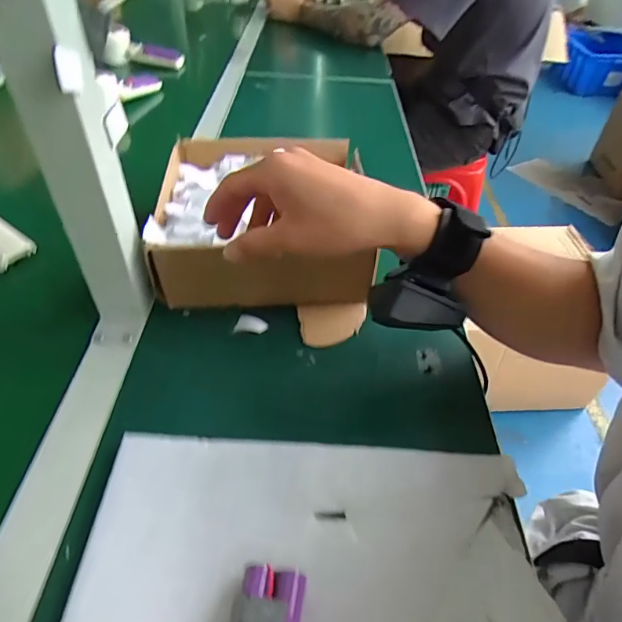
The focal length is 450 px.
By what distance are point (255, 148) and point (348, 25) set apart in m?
0.796

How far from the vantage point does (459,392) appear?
0.382 metres

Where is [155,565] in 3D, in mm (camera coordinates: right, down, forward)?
(-92, 150, 254)

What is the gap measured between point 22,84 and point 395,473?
1.144 ft

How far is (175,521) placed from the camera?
27.1cm

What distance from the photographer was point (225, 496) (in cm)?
28.6

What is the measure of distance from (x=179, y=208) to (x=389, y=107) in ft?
2.425

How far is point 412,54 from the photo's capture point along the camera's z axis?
1.440 meters

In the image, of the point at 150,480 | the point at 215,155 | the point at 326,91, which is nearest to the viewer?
the point at 150,480

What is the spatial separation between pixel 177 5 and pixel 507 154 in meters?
1.266

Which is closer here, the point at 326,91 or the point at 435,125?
the point at 326,91

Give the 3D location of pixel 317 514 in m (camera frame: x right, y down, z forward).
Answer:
(0.004, 0.134, 0.288)

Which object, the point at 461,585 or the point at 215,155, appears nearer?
the point at 461,585

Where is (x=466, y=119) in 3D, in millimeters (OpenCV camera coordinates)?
(405, -498, 1228)

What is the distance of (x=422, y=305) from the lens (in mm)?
308

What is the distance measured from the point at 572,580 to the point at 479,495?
0.158 meters

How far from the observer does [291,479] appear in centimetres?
29.9

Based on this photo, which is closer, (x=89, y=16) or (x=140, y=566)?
(x=140, y=566)

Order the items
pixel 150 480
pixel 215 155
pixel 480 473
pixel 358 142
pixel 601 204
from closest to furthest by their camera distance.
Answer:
pixel 150 480 < pixel 480 473 < pixel 215 155 < pixel 358 142 < pixel 601 204

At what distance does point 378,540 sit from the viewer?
0.280 meters

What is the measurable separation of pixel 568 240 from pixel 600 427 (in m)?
0.529

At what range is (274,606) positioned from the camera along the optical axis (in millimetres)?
229

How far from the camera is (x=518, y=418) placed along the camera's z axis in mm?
1226
